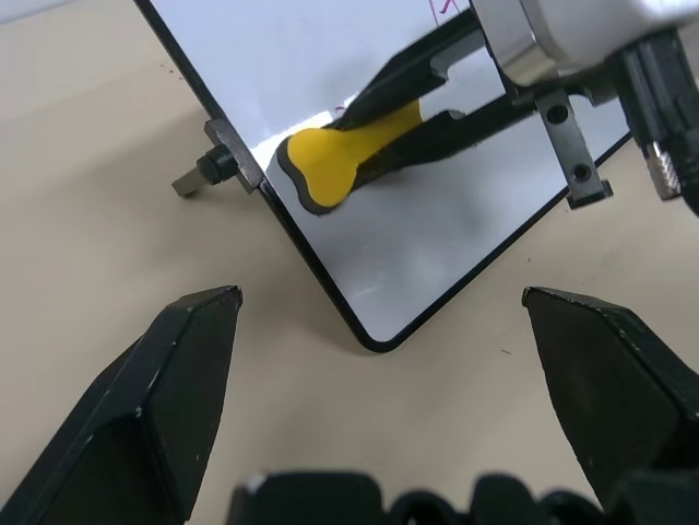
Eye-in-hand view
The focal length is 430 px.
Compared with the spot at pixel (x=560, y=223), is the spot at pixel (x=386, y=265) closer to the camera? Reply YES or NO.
YES
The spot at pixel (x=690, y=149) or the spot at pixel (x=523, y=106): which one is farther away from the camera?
The spot at pixel (x=523, y=106)
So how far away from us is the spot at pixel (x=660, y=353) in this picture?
68 mm
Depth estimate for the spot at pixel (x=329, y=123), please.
187 mm
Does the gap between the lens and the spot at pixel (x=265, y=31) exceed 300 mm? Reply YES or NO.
NO
